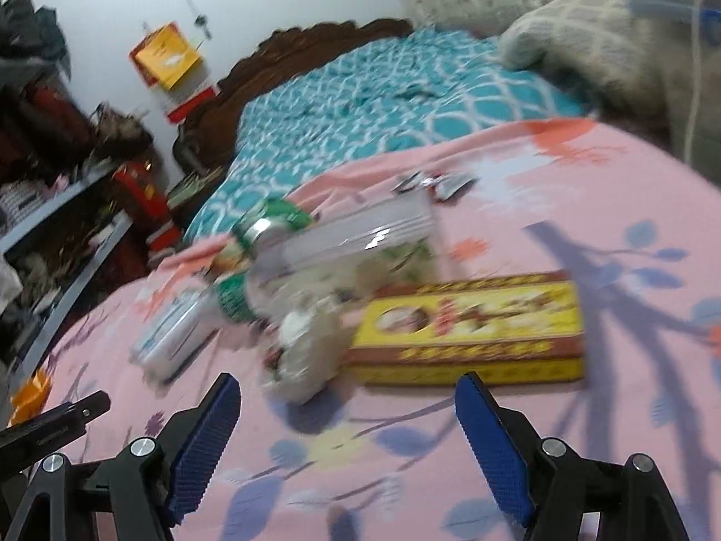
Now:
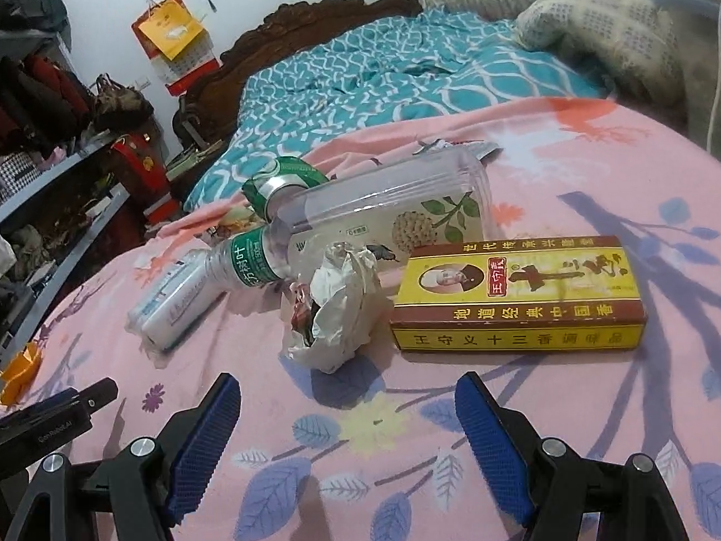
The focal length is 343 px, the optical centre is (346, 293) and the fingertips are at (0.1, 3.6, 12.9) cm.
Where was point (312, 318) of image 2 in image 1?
[278, 360]
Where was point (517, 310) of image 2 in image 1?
[460, 349]
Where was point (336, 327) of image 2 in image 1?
[300, 367]
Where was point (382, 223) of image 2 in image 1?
[346, 270]
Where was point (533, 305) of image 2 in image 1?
[474, 344]
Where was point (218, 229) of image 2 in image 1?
[210, 269]
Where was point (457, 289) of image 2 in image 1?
[409, 329]
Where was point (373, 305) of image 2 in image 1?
[336, 344]
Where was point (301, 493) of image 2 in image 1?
[274, 505]
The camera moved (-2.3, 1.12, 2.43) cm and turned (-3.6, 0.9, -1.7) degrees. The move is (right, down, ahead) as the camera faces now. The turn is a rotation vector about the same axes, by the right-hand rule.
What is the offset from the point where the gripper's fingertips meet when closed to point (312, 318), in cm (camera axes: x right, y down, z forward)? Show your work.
Match in image 1: (278, 360)
Lens distortion: small
Corrected for the turn = (278, 360) rotated by (3.6, -0.9, 1.7) degrees = (271, 336)
Parallax in x = 271 − 312 = -41 px
Pixels from centre = 271 − 346 = -75 px
Depth = (focal length × move right − pixels from centre × move ahead) / parallax = (343 × (-2.3) − (-75) × 2.43) / (-41) = (-788.9 − (-182.25)) / (-41) = -606.65 / (-41) = 14.8 cm
Right of the camera = (x − centre x) × depth / focal length = (312 − 346) × 14.8 / 343 = -1.5 cm
Down from the camera = (y − centre y) × depth / focal length = (318 − 293) × 14.8 / 343 = 1.1 cm
From the fingertips = (right, down, depth) − fingertips = (-1.5, 1.1, 14.8) − (0.1, 3.6, 12.9) = (-1.6, -2.5, 1.9) cm
Between the fingers? no
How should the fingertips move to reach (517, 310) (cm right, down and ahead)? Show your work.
Match in image 1: (460, 349)
Lens distortion: too large to triangulate
Depth by eye ≈ 13.5 cm
Right of the camera ≈ 7.4 cm
Down from the camera ≈ 0.7 cm
From the fingertips = (right, down, depth) − fingertips = (7.4, 0.7, 13.5) − (0.1, 3.6, 12.9) = (7.3, -2.9, 0.6) cm
Between the fingers? no
